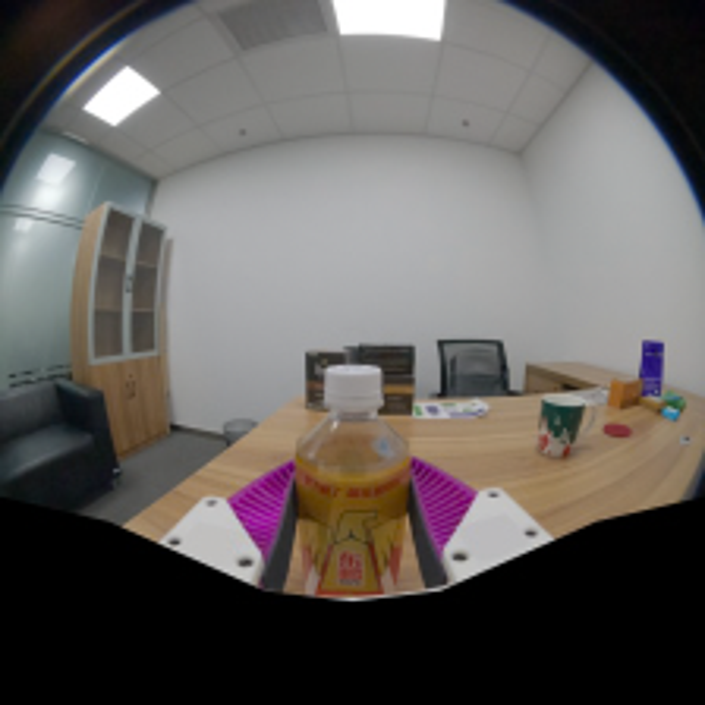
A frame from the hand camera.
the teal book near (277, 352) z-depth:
Not in frame.
the spot at pixel (146, 291) observed depth:
168 centimeters.
foreground pick, the spot at pixel (407, 366) vs the spot at pixel (451, 379):
The spot at pixel (407, 366).
depth reading for the wooden cabinet near (127, 316):
149 centimeters.
